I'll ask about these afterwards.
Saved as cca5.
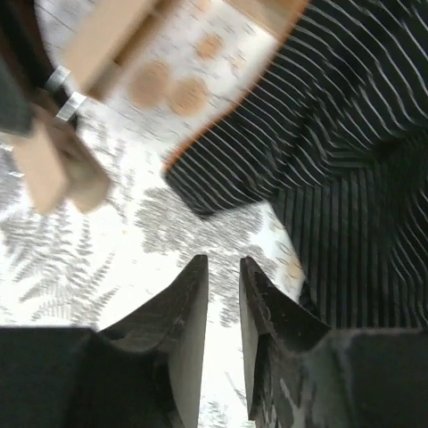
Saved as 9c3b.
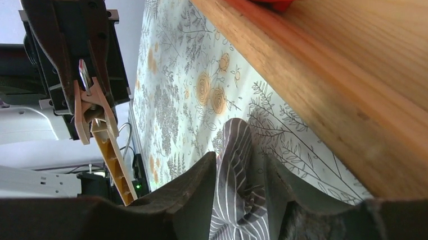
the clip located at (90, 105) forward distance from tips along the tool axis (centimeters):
4
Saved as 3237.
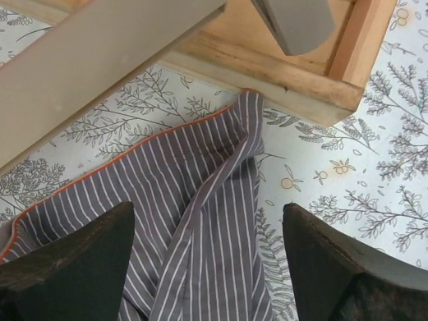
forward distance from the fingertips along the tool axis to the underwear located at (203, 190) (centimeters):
6
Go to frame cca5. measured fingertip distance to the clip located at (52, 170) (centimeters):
7
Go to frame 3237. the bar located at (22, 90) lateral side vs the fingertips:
left
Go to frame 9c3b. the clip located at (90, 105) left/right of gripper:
left
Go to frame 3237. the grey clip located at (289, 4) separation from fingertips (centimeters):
8
